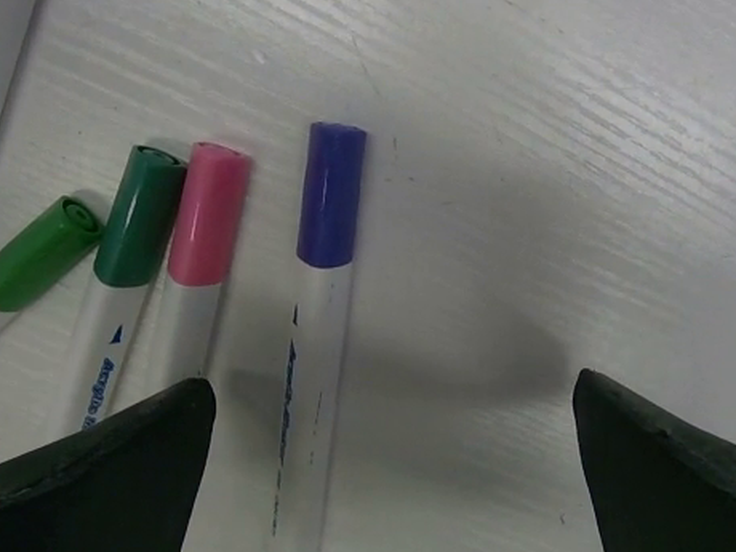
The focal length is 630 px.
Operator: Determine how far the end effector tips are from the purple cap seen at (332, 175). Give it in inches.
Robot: 2.0 in
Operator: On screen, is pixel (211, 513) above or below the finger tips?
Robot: below
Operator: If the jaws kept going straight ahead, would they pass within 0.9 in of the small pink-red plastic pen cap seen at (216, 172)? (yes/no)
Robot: no
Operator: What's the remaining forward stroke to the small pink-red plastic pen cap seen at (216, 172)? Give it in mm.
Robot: 29 mm
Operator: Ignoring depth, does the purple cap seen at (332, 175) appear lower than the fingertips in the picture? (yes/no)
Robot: no
